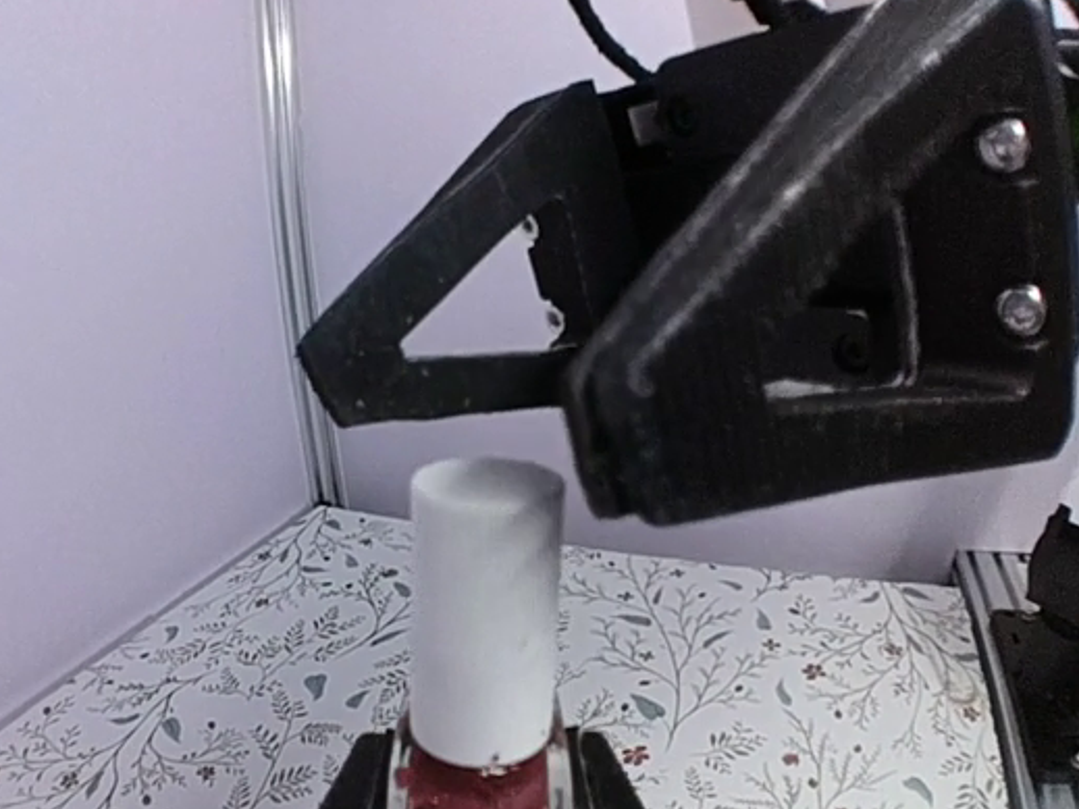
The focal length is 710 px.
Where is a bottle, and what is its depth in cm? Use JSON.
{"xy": [481, 772], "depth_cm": 6.7}
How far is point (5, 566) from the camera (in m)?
0.491
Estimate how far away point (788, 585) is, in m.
0.590
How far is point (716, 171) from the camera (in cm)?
12.3
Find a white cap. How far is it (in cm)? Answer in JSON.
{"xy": [487, 516], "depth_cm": 6.2}
